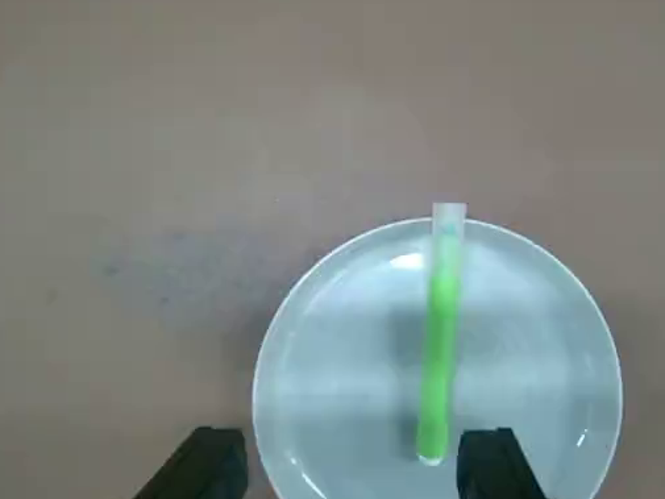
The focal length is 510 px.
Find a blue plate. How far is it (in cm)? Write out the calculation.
Location: (319, 356)
Endpoints: (277, 497), (590, 295)
Apparent size = sqrt((590 - 277)^2 + (497 - 295)^2) = 373 px
Real size: about 18.6 cm
Distance = focal length * real size / apparent size = 510 * 18.6 / 373 = 25.4 cm
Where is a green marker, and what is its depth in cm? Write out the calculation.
Location: (436, 342)
Endpoints: (431, 465), (451, 203)
Apparent size = sqrt((451 - 431)^2 + (465 - 203)^2) = 263 px
Real size: about 13.1 cm
Distance = focal length * real size / apparent size = 510 * 13.1 / 263 = 25.4 cm
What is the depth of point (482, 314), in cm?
26.6
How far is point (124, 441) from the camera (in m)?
0.27
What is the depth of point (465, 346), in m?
0.27
